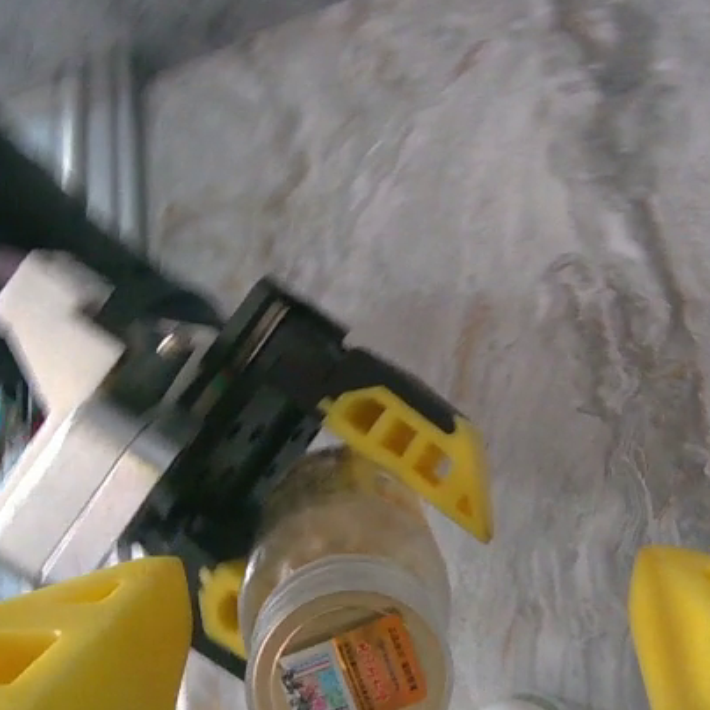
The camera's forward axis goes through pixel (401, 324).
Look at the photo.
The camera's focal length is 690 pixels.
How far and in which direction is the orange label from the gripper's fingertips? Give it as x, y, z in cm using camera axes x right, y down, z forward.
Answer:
(-0.5, 2.9, 3.5)
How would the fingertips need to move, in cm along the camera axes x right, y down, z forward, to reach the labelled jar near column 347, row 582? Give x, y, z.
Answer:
(-1.1, 1.4, 3.7)
